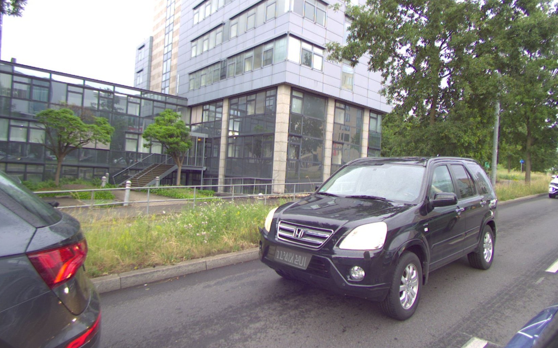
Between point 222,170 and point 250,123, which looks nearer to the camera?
point 250,123

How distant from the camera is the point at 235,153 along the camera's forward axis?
2853 centimetres

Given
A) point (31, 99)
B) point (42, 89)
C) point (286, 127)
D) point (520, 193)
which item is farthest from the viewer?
point (31, 99)

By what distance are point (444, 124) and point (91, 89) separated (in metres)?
28.1

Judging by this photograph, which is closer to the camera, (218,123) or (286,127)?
(286,127)

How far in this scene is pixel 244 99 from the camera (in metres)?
30.2

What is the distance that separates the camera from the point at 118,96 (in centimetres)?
3018

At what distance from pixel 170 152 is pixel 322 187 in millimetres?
23788

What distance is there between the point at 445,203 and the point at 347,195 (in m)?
1.12

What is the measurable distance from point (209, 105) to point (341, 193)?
30.1 meters

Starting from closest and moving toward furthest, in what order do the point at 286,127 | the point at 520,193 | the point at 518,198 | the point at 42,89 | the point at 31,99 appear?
1. the point at 518,198
2. the point at 520,193
3. the point at 286,127
4. the point at 42,89
5. the point at 31,99

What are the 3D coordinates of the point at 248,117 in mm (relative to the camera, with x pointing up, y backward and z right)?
(4494, -27347, -2499)

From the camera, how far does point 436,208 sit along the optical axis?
12.8 feet

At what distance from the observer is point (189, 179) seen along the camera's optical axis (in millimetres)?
35258

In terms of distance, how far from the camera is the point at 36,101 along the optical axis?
2598 centimetres

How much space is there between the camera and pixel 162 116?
86.4 feet

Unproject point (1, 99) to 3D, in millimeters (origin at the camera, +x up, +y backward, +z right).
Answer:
(5523, -24519, -21345)

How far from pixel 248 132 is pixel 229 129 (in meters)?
2.93

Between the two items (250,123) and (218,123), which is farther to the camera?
(218,123)

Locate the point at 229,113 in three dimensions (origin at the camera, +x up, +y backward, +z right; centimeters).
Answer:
(517, -2950, -444)

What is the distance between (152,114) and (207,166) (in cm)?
741

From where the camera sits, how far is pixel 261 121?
25912mm

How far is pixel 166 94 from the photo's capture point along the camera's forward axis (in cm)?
3334
